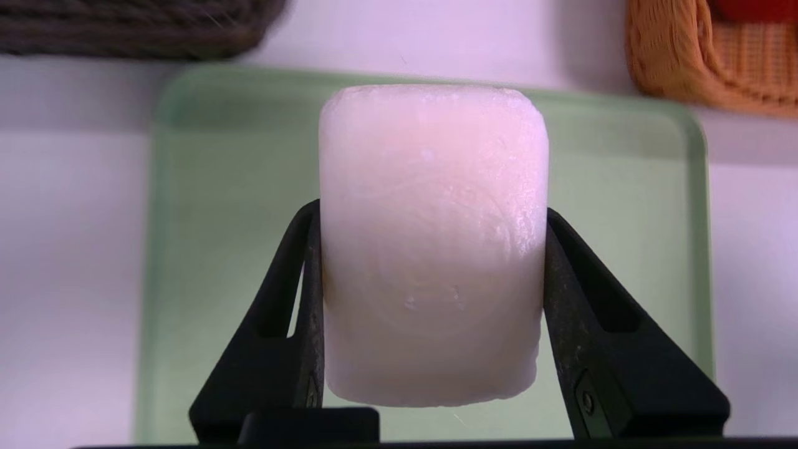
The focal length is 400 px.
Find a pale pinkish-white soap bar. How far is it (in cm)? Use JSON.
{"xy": [433, 244], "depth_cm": 10.9}
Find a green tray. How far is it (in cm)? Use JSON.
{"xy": [206, 188], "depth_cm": 25.7}
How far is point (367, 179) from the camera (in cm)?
10.8
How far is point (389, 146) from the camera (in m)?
0.107
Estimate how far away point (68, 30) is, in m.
0.162
